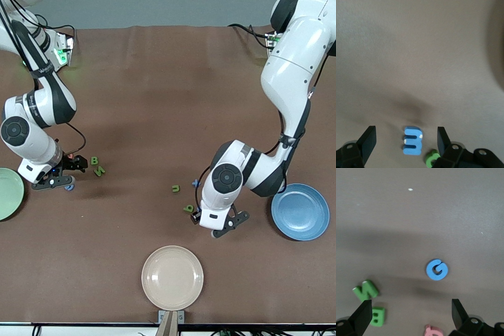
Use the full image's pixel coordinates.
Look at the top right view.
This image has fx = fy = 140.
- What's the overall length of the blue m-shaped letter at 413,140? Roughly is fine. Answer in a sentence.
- It comes to about 39 millimeters.
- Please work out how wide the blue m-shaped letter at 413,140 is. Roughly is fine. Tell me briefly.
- 23 millimeters wide.
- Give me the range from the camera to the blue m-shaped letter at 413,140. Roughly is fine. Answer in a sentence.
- Its depth is about 176 millimeters.
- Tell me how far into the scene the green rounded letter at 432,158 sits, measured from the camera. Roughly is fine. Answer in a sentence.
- The camera is 181 millimeters from the green rounded letter at 432,158.
